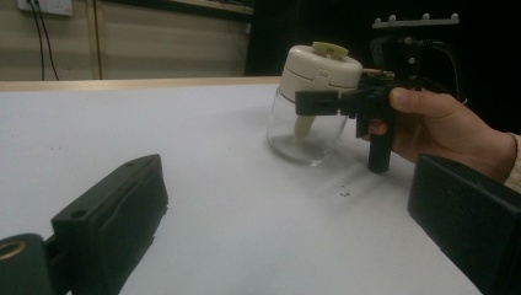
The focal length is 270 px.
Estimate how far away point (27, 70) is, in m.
1.130
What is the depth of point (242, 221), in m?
0.204
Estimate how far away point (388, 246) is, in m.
0.214
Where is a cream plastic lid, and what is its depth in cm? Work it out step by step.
Pixel: (321, 69)
Endpoints: (282, 72), (360, 64)
Span in pixels = sqrt((360 - 282)^2 + (72 - 64)^2) = 78 px
True span ≈ 7.6 cm
Depth = focal length * true span / span in pixels = 270 * 7.6 / 78 = 26.3 cm
